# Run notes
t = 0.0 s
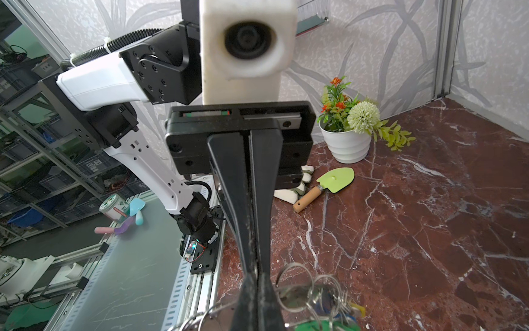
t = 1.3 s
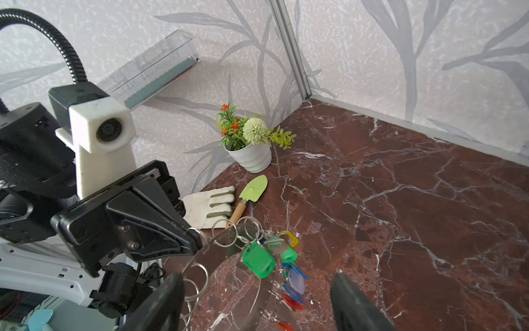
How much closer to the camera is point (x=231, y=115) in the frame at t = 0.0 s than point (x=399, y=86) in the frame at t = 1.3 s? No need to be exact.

15 inches

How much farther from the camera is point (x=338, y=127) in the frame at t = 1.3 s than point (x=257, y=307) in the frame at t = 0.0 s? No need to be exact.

22 inches

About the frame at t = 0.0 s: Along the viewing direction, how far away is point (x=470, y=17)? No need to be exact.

Approx. 21 inches

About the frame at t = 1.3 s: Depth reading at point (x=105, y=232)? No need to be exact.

Approx. 7 inches

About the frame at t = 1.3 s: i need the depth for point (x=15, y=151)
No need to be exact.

Approx. 7 inches

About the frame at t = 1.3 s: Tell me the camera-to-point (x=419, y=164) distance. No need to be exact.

Approx. 18 inches

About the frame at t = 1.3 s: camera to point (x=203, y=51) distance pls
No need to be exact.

Approx. 24 inches

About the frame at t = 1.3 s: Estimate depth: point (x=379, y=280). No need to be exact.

Approx. 14 inches

